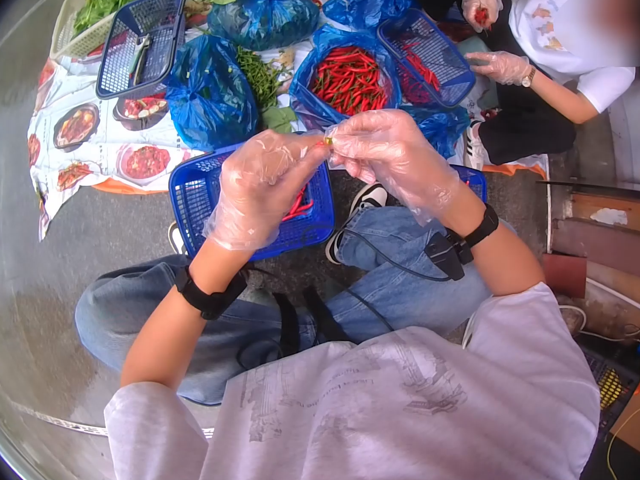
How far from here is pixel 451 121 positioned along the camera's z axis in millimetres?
688

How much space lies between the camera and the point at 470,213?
0.262 metres

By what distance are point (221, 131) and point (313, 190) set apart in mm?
280

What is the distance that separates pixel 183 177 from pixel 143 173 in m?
0.264

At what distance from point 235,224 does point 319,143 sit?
11.3 centimetres

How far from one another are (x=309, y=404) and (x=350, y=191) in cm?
62.5

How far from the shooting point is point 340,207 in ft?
2.533

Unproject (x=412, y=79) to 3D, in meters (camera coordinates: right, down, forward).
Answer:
(0.302, -0.544, 0.724)

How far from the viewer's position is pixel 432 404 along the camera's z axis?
0.663 ft

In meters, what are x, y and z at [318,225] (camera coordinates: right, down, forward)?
(-0.003, -0.034, 0.607)

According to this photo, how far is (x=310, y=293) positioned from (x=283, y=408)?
0.358m

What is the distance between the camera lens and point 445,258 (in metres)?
0.271

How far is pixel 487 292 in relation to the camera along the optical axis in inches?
14.26

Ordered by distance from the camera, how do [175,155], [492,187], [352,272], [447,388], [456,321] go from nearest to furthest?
[447,388] < [456,321] < [175,155] < [352,272] < [492,187]

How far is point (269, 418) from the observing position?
8.13 inches

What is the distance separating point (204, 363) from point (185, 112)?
55.2 centimetres

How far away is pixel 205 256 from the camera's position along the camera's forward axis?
26.0 centimetres

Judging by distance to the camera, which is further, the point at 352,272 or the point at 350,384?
the point at 352,272

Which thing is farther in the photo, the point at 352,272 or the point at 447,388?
the point at 352,272

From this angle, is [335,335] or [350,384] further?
[335,335]

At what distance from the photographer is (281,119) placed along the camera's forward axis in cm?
69.1

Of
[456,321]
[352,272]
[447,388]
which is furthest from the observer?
[352,272]

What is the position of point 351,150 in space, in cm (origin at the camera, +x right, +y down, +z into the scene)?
(3.0, -8.7, 24.4)
